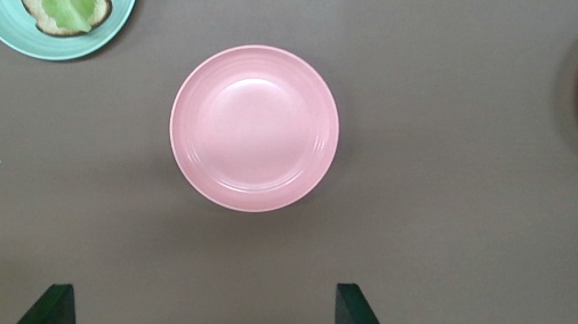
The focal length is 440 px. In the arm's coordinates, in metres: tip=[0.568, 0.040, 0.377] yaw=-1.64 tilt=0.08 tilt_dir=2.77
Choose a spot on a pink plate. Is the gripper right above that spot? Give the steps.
Pink plate: pixel (255, 128)
Going straight down, the gripper lands at: (233, 126)
Error right in the image ≈ 0.027 m
Error up in the image ≈ -0.002 m
Image right, in the arm's axes = (cos(yaw), sin(yaw)) = (cos(-1.64), sin(-1.64)) = (-0.069, -0.998)
Image up, in the arm's axes = (-sin(yaw), cos(yaw)) = (0.998, -0.069)
Move = error right × image right + error up × image up = 0.027 × (-0.069, -0.998) + (-0.002) × (0.998, -0.069) = (-0.004, -0.027) m
Goal = tip + move = (0.568, 0.040) + (-0.004, -0.027) = (0.564, 0.013) m
Length of the move = √((-0.004)² + (-0.027)²) = 0.027 m
Lined up (within 0.02 m)? 0.027 ≥ 0.02, so no
